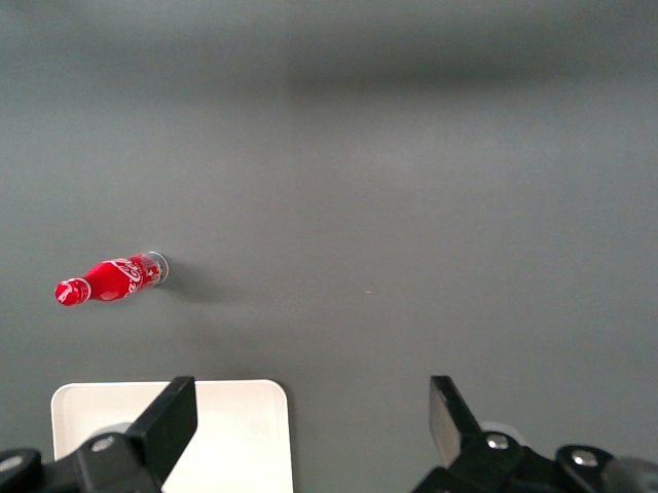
<question>Estimate the distance between the camera and the bottle near <111, 278>. Give it in meters.</question>
<answer>0.483 m.</answer>
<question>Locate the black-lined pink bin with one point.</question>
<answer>No black-lined pink bin in this image.</answer>
<question>Of point <526, 460> and point <194, 393>, which lies nearer to the camera?</question>
<answer>Point <526, 460>.</answer>
<question>Distance between point <446, 117> and point <353, 254> please
Give it in meters.</question>
<answer>0.243 m.</answer>
